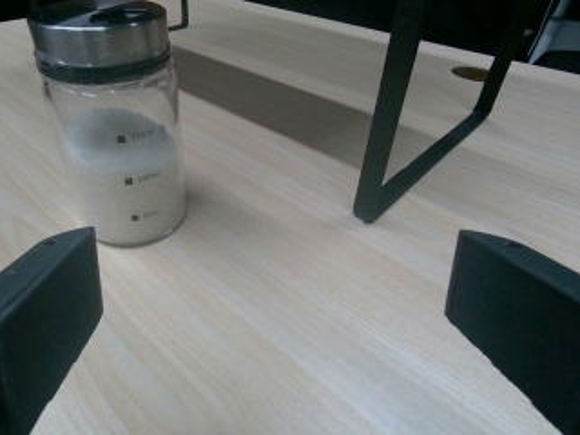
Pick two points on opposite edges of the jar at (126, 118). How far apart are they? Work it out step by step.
Real span: about 5.9 cm
Endpoints: (60, 130), (178, 110)
Span in the image = sqrt((178 - 60)^2 + (130 - 110)^2) = 120 px
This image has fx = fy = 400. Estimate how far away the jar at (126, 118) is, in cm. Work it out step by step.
Depth = focal length * real span / span in the image = 400 * 5.9 / 120 = 19.7 cm
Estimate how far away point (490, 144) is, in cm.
32.4
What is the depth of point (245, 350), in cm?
17.6
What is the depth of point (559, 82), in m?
0.434
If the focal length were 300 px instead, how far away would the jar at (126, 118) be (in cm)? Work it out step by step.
Depth = focal length * real span / span in the image = 300 * 5.9 / 120 = 14.8 cm
